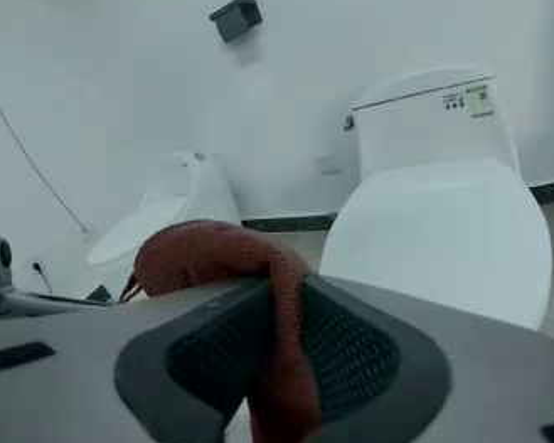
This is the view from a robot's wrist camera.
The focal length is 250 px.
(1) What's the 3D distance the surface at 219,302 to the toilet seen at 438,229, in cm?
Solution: 37.5
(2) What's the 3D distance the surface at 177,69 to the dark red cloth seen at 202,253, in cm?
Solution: 135.1
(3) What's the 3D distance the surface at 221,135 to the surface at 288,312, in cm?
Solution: 124.5
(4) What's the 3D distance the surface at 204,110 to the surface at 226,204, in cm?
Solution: 51.3
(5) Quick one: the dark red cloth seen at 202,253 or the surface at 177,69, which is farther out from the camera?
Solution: surface at 177,69
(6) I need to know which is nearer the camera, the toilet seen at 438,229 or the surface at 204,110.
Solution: toilet seen at 438,229
